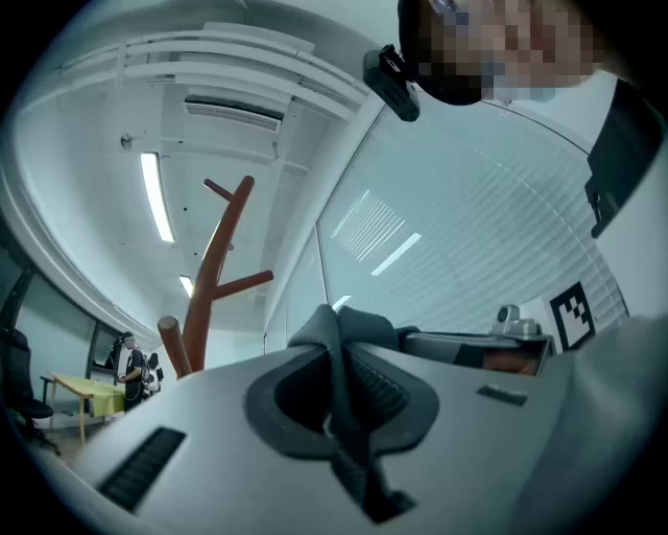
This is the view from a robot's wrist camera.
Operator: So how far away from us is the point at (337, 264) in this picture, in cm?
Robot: 87.3cm
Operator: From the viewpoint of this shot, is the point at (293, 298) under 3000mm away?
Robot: yes
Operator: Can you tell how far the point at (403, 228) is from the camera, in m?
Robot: 0.514m
